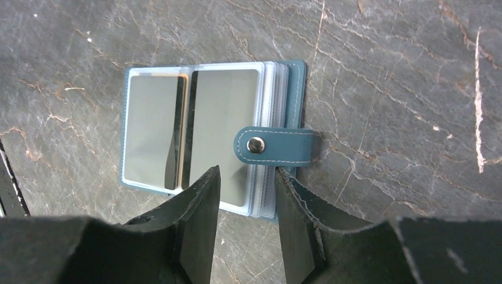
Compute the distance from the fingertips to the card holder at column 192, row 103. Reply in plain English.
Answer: I estimate 2.6 inches.
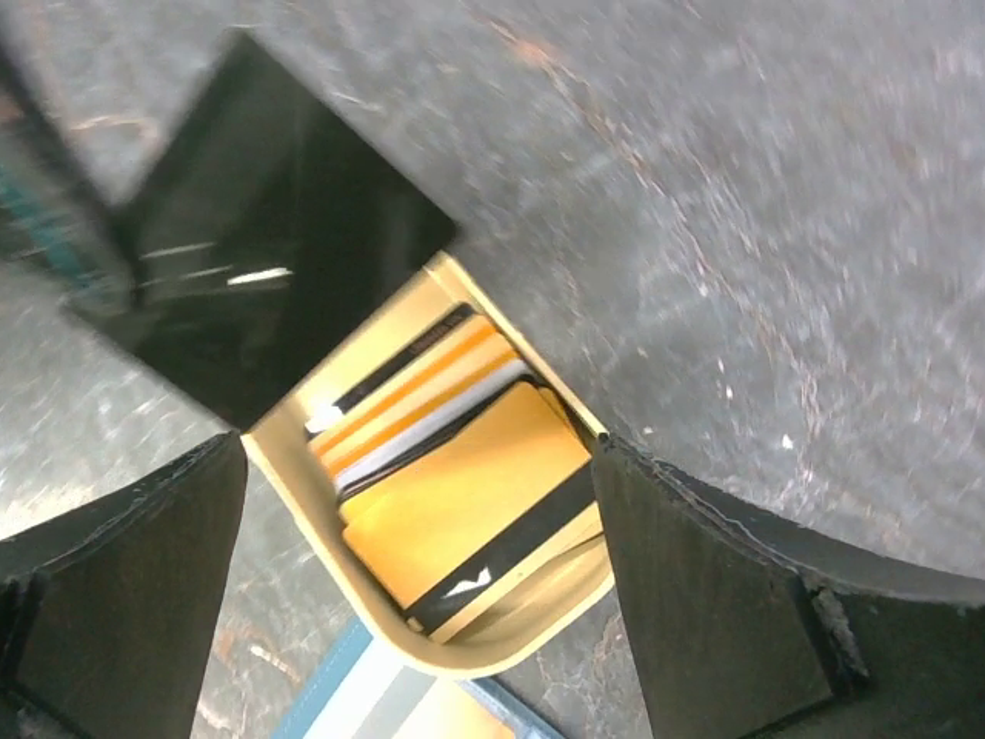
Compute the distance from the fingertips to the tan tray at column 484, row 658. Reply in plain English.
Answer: I estimate 4.1 inches.
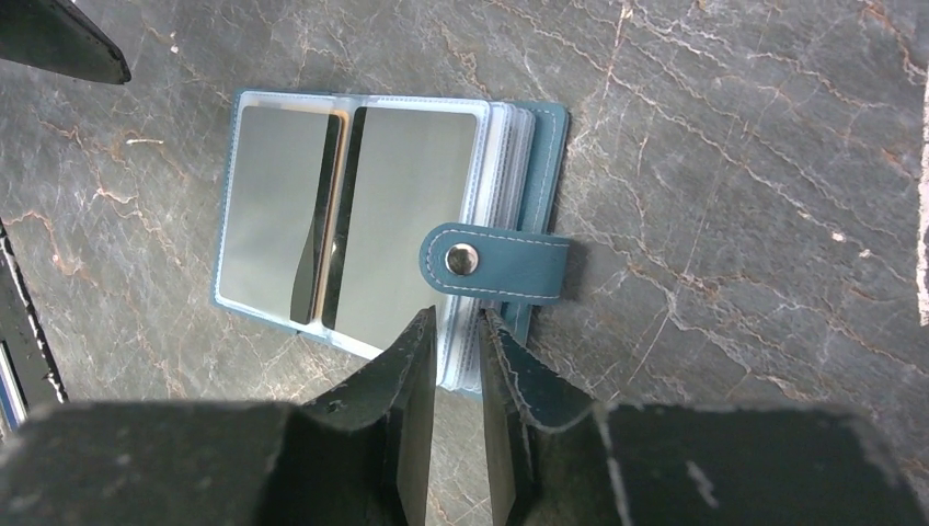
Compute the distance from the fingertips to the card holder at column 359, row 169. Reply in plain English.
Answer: I estimate 2.7 inches.
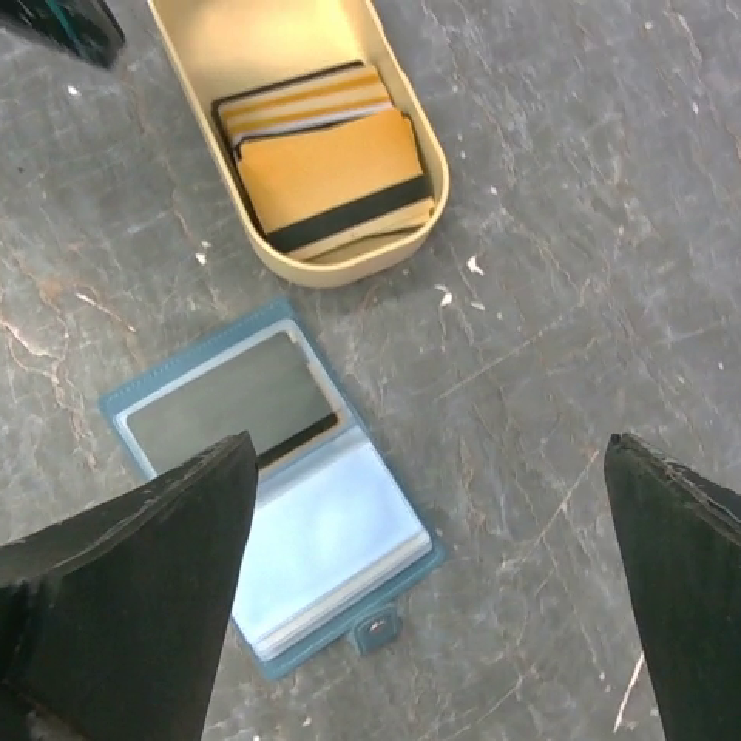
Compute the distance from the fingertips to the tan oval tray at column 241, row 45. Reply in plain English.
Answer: I estimate 11.8 inches.
